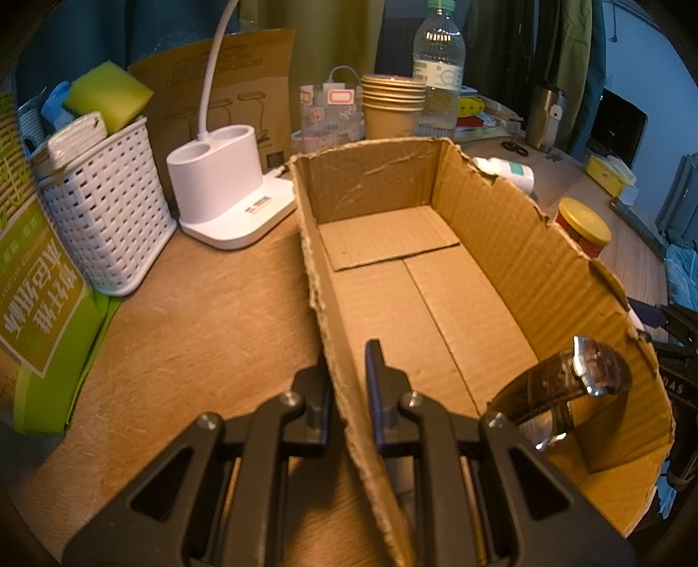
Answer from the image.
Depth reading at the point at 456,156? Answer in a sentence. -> I'd say 17 cm.
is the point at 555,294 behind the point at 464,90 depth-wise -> No.
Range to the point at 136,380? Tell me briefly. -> Approximately 12 cm.
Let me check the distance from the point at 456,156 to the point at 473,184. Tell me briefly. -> Estimated: 3 cm.
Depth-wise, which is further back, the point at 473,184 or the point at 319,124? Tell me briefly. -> Looks like the point at 319,124.
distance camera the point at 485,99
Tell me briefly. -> Depth: 45 cm.
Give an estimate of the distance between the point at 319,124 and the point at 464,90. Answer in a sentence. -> I'd say 34 cm.
